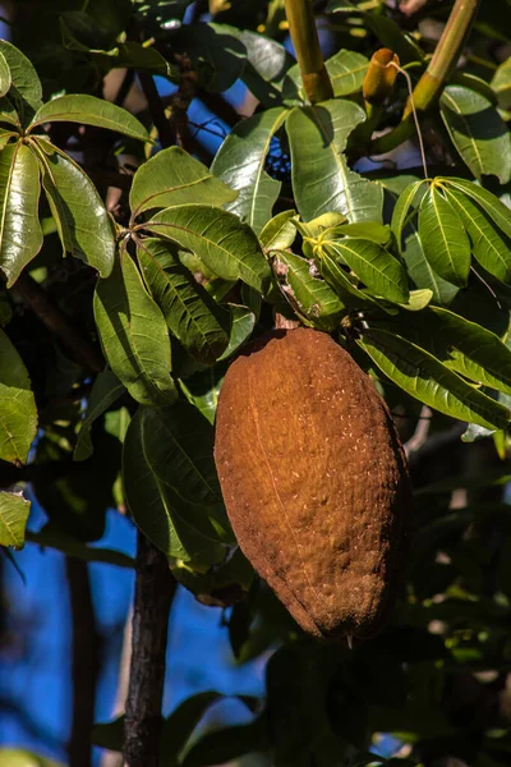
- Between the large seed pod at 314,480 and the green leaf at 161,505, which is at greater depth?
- Probably the green leaf.
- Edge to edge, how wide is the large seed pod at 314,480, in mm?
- It's about 113 mm across.
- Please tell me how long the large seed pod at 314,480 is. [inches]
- That's around 7.5 in.
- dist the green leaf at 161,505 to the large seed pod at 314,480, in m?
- Roughly 0.186 m.
